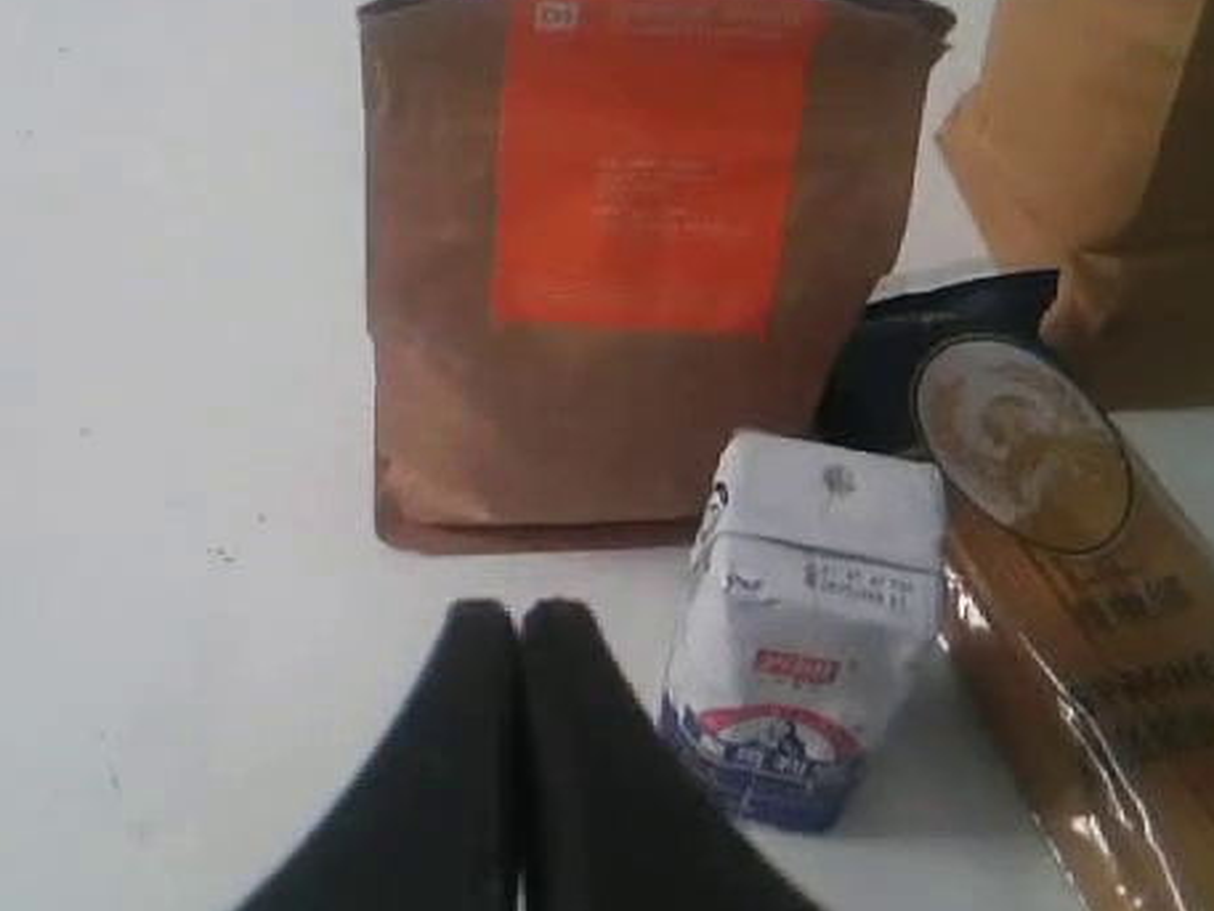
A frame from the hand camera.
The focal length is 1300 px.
Question: Now find how far the carton at [806, 633] is from the pouch at [638, 250]. Report lengths in millimetres. A rough figure will do. Write numbers in words.
Answer: Ninety-two millimetres.

Question: The carton — depth (millimetres)? A rough figure will do. Write numbers in words.
Answer: Two hundred fifty-five millimetres.

Question: Could a parallel gripper set to 30 millimetres close around the carton? Yes or no?
Answer: No.

Question: How much distance separates the camera from the pouch (millimetres)? A rough figure will do. Write numbers in words.
Answer: Two hundred ninety-seven millimetres.

